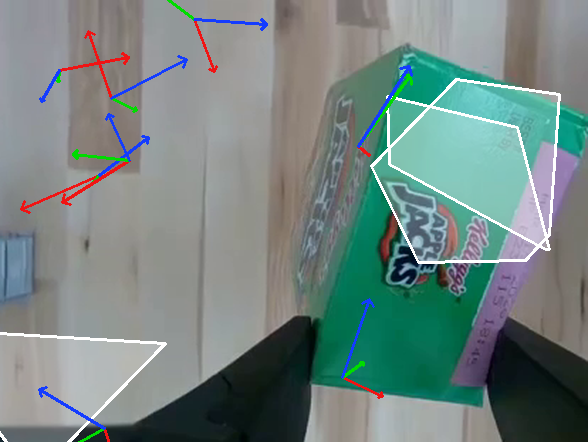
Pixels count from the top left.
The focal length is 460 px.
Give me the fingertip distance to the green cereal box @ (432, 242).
roughly 0.03m
